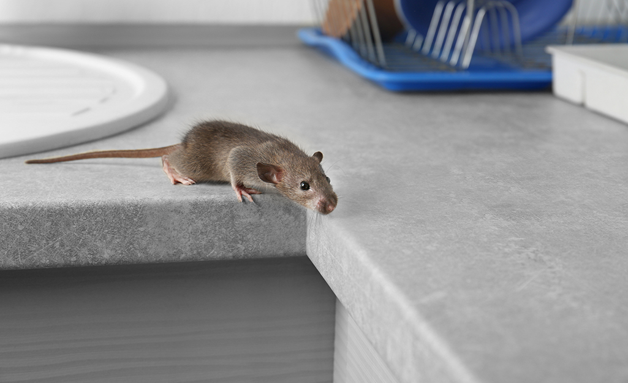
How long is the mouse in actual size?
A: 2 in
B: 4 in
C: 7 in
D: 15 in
C
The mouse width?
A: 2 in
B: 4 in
A
